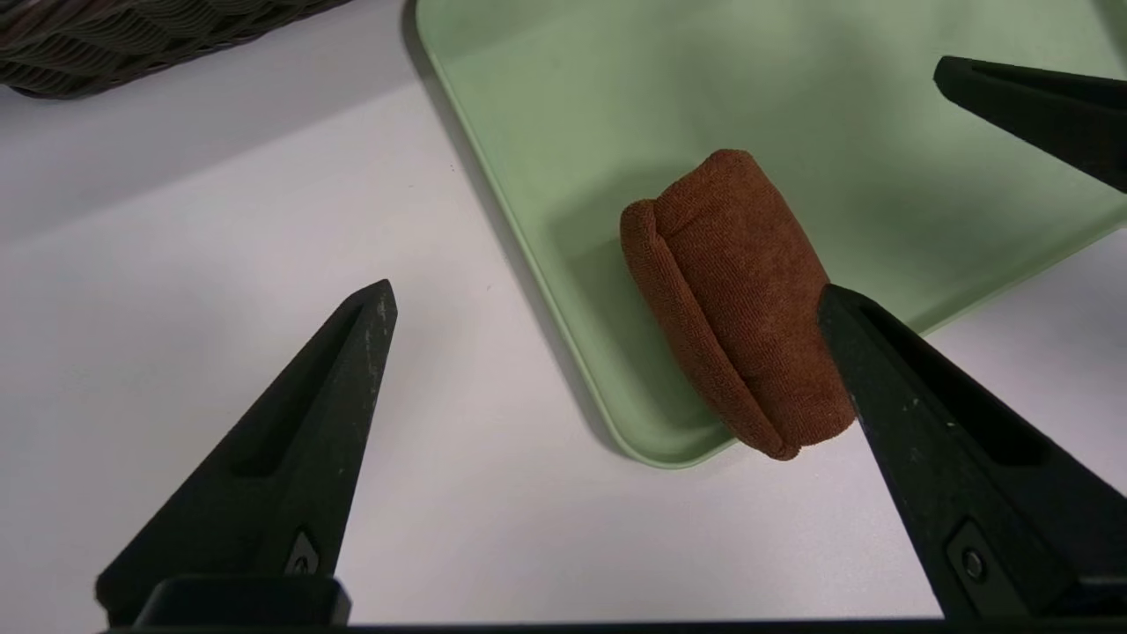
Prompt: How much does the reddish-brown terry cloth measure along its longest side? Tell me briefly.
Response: Estimated 12.0 cm.

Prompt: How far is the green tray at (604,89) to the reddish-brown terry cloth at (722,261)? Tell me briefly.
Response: It comes to 12.3 cm.

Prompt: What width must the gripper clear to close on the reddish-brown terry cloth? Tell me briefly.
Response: 7.1 cm wide.

